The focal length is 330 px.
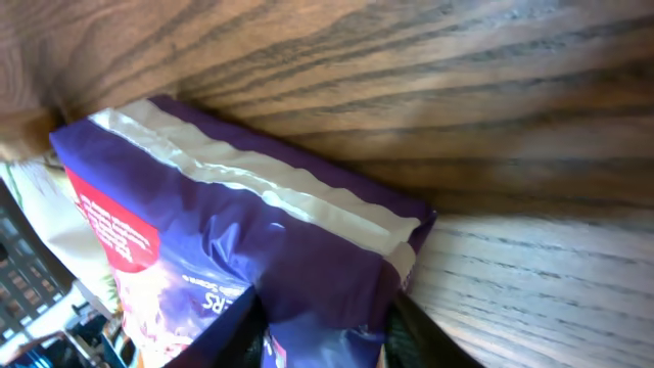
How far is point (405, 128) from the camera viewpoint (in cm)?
9.5

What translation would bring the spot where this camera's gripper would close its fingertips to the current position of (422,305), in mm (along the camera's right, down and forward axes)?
(38, 12, 30)

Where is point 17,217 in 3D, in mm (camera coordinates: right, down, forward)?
(-425, 48, 456)

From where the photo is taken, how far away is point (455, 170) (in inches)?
3.62

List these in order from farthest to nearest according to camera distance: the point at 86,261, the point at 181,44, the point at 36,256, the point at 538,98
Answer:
the point at 36,256 > the point at 86,261 > the point at 181,44 > the point at 538,98

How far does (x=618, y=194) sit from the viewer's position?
0.07m

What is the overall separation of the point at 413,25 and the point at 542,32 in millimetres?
27

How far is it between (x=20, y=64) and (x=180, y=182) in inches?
10.69

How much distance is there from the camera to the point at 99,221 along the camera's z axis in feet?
0.37

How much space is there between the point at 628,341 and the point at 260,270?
98 mm

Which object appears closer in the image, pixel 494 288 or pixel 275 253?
pixel 275 253

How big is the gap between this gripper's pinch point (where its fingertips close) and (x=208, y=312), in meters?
0.03

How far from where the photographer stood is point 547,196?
81mm

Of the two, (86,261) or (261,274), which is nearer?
(261,274)

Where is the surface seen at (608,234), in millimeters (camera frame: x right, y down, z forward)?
(67, 12, 77)

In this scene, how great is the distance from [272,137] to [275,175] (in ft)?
0.13

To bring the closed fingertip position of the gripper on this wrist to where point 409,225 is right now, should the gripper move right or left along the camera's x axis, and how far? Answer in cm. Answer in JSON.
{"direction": "right", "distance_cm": 2.1}

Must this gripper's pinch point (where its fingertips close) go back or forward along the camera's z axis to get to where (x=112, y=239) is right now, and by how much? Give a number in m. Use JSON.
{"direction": "forward", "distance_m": 0.019}

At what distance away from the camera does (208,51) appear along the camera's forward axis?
127mm

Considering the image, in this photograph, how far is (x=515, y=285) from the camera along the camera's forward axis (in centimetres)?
9.8

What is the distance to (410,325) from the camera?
70 millimetres

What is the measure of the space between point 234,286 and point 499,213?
2.90 inches

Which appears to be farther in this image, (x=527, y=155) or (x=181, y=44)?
(x=181, y=44)

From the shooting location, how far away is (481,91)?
78 mm

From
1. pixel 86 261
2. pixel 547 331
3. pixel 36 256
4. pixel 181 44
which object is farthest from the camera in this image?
pixel 36 256

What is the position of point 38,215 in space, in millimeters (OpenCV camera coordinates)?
(-225, 26, 259)

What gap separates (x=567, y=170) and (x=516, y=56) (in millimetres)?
29
